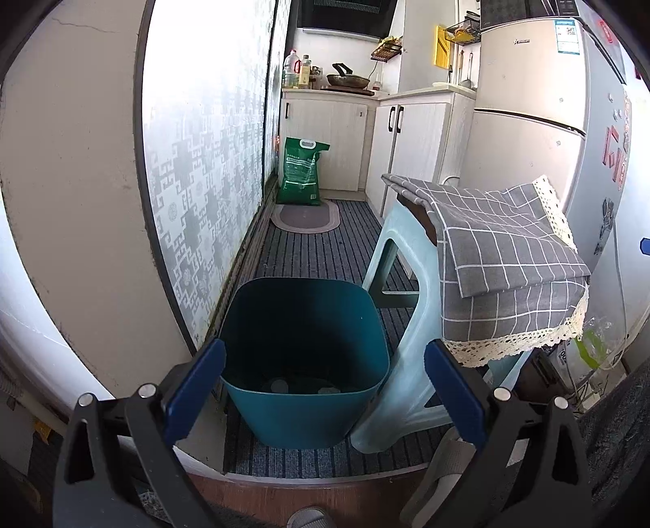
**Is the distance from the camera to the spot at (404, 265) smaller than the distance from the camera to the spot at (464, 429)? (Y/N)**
N

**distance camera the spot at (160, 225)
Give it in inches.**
11.1 inches

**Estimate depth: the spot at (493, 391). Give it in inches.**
2.6 inches

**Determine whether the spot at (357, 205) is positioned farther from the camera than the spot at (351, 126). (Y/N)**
Y

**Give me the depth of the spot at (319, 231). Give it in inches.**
48.1 inches

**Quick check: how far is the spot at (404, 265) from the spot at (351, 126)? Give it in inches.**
37.8 inches

